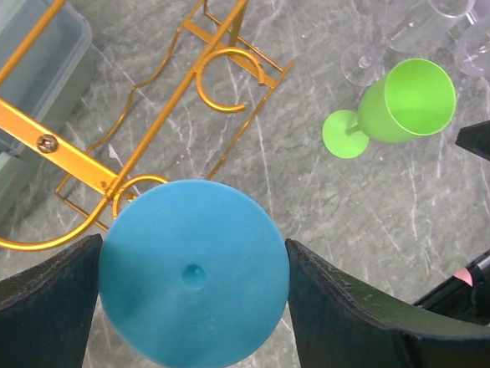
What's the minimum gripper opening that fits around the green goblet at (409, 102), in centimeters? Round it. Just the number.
7
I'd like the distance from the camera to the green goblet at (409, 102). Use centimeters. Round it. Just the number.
44
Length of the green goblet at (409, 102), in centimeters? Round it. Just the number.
18
